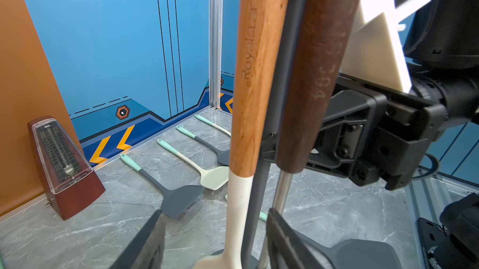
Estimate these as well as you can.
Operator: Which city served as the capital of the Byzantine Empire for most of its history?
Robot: Constantinople served as the capital of the Byzantine Empire for most of its history.
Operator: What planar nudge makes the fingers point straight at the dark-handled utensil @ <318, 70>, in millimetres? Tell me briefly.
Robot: 41 millimetres right and 71 millimetres up, roughly.
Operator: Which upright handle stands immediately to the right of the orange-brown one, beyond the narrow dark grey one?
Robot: A dark brown handle stands there, to the right of the narrow dark grey one.
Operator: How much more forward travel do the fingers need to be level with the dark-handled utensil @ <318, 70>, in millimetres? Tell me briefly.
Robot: Something like 10 millimetres.
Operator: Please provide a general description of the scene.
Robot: Several kitchen utensils with long handles are held upright in the foreground, close to black robotic equipment. Further utensils with cream or dark grey heads lie on a grey surface, near a reddish-brown tapered object with a scale on its front. Behind them are an orange panel and a blue wall decorated with yellow chevrons.
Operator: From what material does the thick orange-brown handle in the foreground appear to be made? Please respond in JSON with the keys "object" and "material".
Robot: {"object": "orange-brown handle", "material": "wood"}
